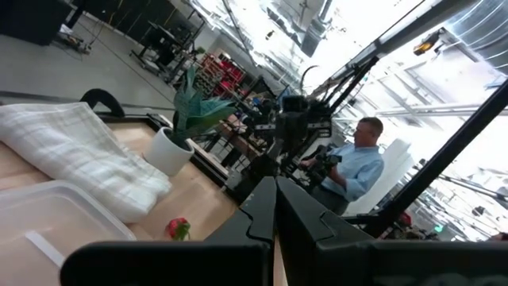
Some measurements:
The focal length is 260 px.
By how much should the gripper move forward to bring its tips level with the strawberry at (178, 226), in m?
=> 0.268
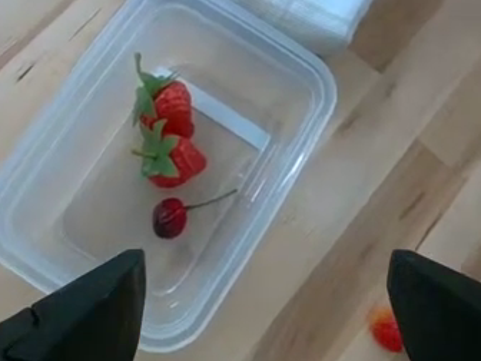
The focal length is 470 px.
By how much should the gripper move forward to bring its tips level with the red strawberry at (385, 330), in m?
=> 0.132
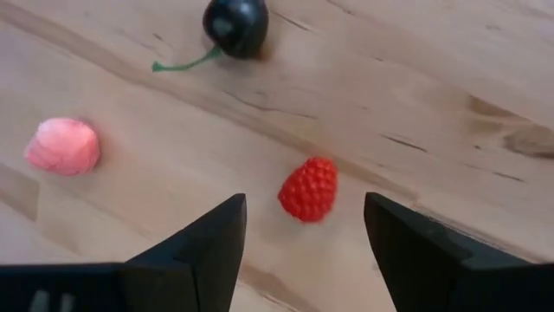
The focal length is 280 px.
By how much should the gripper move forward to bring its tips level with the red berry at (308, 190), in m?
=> 0.010
